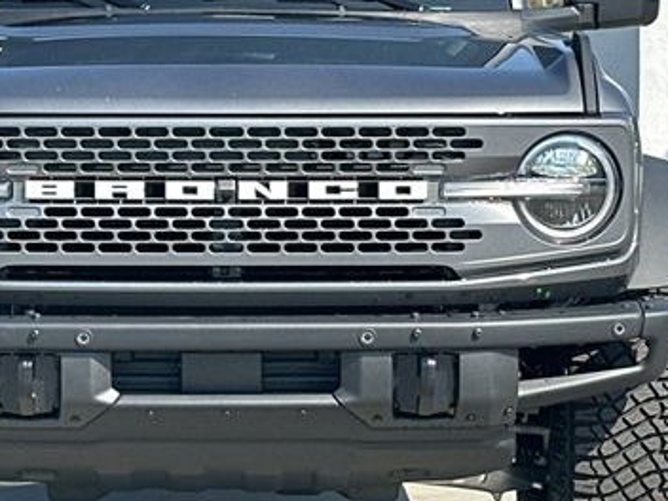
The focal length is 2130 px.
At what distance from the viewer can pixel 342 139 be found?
14.7 feet

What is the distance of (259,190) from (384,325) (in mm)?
387

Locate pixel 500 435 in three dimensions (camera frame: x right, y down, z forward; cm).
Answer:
(36, 40, 460)

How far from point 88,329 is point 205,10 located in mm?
1467

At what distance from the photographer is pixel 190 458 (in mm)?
4530

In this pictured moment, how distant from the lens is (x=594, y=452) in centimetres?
494

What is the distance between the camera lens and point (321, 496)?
6776mm

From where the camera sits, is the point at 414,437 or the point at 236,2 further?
the point at 236,2

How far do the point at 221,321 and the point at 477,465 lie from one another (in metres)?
0.69

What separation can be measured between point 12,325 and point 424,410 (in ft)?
2.87

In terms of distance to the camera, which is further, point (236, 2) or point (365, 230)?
point (236, 2)

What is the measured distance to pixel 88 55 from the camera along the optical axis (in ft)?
15.8

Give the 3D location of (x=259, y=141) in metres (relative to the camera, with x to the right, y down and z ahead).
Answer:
(-0.16, -0.23, 4.47)

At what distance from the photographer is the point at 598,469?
4938 mm

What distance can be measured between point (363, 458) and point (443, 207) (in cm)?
56

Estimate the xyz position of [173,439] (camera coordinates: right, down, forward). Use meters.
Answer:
(-0.34, 0.40, 4.47)

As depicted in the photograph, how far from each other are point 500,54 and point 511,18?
2.11 ft

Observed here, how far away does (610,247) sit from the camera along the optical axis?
456 centimetres

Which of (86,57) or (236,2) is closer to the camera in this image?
(86,57)

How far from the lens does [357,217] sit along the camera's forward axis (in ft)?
14.7

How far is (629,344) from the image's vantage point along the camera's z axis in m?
4.75
